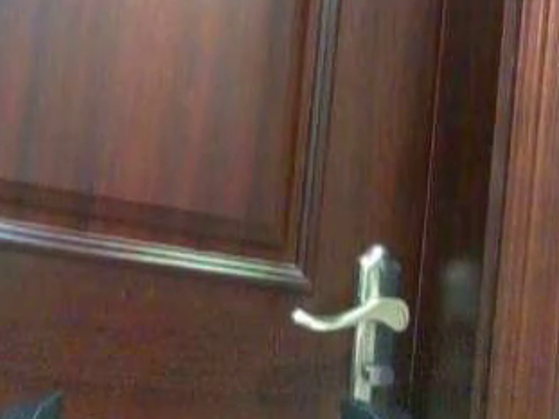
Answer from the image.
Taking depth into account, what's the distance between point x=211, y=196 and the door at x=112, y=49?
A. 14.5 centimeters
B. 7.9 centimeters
A
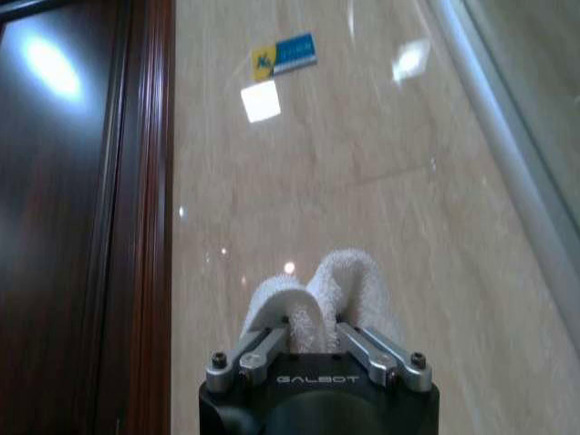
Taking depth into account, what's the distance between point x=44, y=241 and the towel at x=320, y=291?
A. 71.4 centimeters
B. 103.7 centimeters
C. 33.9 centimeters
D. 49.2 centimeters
A
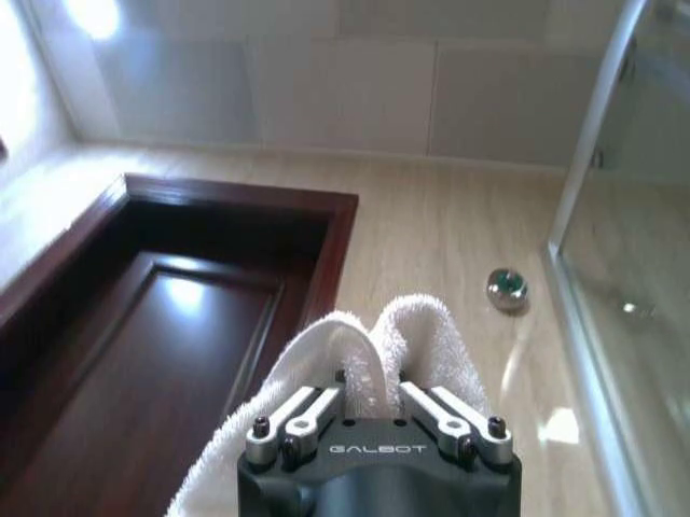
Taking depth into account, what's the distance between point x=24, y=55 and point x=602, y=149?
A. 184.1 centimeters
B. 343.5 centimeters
A
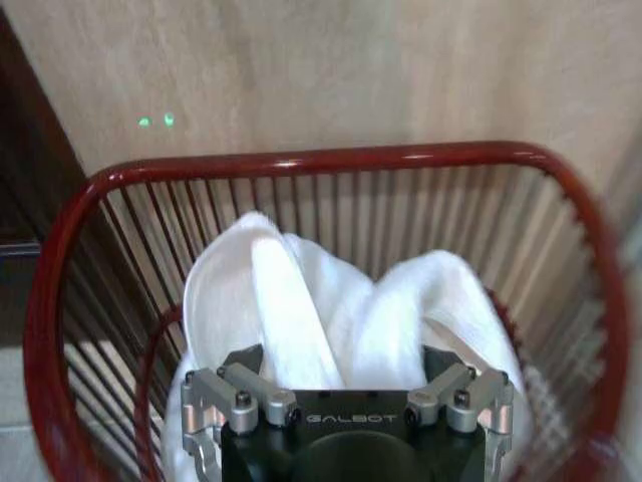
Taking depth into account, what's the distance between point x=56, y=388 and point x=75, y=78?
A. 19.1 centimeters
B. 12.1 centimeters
A
